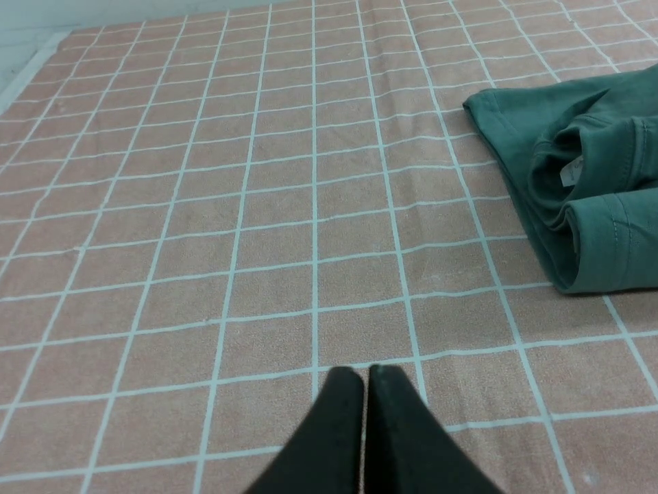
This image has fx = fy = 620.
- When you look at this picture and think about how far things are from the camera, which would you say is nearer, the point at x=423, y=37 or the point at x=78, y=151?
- The closer one is the point at x=78, y=151.
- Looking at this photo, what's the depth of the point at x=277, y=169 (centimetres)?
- That's 42.9 cm.
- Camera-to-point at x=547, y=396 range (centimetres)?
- The depth is 25.5 cm.
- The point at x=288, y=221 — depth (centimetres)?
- Estimated at 37.9 cm.
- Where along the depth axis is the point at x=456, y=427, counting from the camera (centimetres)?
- Looks like 25.0 cm.
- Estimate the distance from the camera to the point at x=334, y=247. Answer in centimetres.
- About 35.3 cm.
